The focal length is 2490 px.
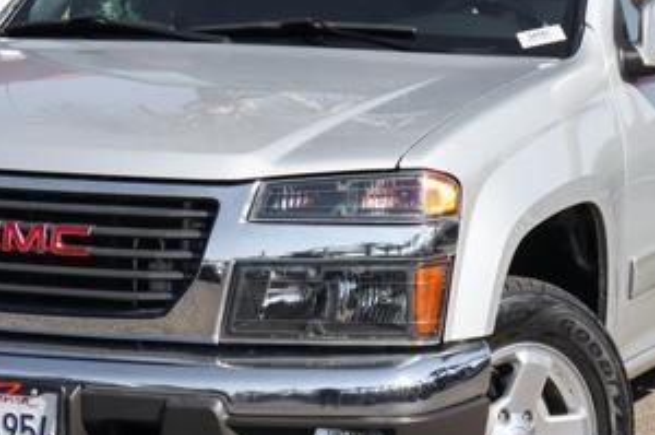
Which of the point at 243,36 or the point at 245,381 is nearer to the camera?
the point at 245,381

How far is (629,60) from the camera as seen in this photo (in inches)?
255

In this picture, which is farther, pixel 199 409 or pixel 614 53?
pixel 614 53

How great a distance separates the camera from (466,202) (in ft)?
18.1

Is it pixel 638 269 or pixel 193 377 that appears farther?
pixel 638 269

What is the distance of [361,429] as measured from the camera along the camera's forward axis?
209 inches

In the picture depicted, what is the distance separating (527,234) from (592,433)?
51 centimetres

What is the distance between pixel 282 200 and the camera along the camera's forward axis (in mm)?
5405

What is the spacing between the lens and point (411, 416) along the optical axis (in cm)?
530

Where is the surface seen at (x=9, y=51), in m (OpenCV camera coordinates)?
(-0.84, -0.44, 6.62)

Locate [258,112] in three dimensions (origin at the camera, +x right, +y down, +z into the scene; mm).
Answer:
(-158, -240, 5712)

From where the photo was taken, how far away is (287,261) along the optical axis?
537 cm

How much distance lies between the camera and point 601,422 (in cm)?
598

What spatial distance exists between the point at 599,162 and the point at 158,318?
51.5 inches

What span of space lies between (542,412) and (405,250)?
72 centimetres

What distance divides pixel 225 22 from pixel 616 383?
1460 mm

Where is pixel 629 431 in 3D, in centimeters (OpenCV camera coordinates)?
(73, 52, 606)

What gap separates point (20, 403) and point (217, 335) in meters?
0.45

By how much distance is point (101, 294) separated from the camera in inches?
216

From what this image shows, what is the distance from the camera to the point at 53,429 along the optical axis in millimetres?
5366

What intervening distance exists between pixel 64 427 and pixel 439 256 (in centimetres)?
89
